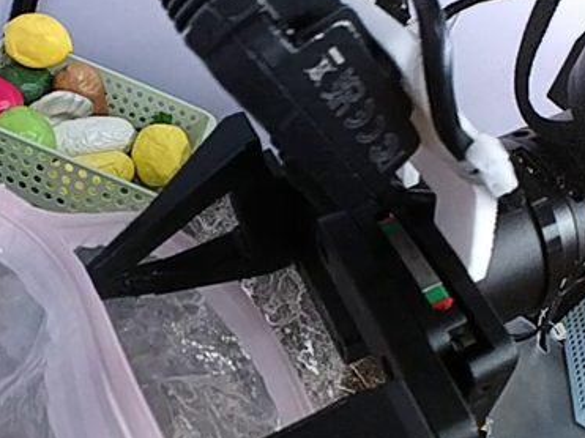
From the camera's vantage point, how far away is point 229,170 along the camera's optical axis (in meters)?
0.171

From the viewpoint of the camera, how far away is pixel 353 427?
0.110m

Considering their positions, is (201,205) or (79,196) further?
(79,196)

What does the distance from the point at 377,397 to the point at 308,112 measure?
62mm

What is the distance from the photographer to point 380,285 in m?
0.128

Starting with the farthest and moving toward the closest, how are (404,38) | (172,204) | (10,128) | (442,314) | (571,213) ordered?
(10,128) → (172,204) → (571,213) → (442,314) → (404,38)

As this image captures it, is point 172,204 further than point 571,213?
Yes

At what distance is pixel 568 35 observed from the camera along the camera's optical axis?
647mm

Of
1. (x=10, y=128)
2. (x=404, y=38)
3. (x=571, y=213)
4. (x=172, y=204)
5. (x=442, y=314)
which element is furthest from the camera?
(x=10, y=128)

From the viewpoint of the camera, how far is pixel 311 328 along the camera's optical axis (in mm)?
594

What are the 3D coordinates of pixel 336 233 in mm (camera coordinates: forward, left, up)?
(139, -11, -4)

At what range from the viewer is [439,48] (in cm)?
8.5

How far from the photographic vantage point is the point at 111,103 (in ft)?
2.163

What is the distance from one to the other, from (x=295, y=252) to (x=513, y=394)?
621mm

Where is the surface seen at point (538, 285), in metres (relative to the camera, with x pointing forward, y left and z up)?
(0.151, -0.074, -0.019)

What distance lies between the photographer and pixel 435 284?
12.6cm

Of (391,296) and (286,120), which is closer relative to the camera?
(286,120)

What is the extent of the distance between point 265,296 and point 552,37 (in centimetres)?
51.4

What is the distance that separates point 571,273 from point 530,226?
0.025 m

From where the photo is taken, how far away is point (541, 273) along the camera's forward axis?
150mm

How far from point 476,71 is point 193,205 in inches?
25.29

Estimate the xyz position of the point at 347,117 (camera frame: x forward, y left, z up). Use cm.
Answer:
(9.1, -1.0, 1.7)

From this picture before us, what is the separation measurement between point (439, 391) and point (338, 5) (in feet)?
0.258
